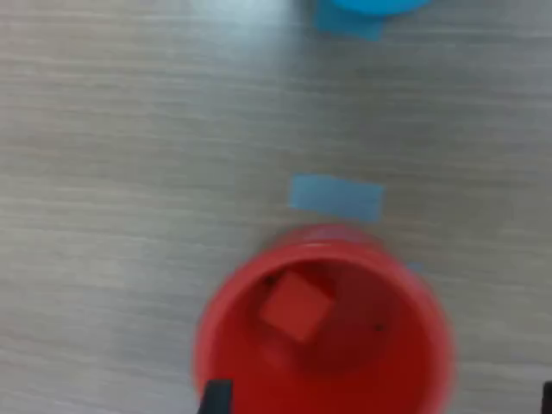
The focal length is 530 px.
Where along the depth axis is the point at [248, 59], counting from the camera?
24.8 cm
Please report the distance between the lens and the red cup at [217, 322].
19.4 cm
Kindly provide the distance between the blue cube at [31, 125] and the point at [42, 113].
No blue cube in view, so I can't say.
